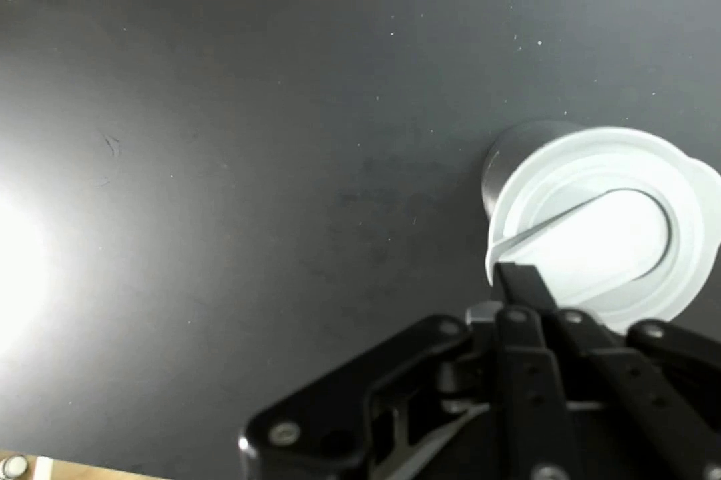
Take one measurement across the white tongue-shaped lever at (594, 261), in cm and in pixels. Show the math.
Actual size ≈ 3.5 cm
Opposite edges: (569, 212), (609, 290)
Size in the image = √((609 − 569)² + (290 − 212)²) = 88 px
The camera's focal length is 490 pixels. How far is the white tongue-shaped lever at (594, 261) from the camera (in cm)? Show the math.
Depth = focal length × actual size ÷ size in the image = 490 × 3.5 ÷ 88 = 19.5 cm
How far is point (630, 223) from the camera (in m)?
0.185
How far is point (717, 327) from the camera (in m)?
0.440
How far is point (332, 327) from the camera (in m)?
0.481
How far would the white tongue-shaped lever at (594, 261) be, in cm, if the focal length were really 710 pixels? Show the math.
Depth = focal length × actual size ÷ size in the image = 710 × 3.5 ÷ 88 = 28.2 cm
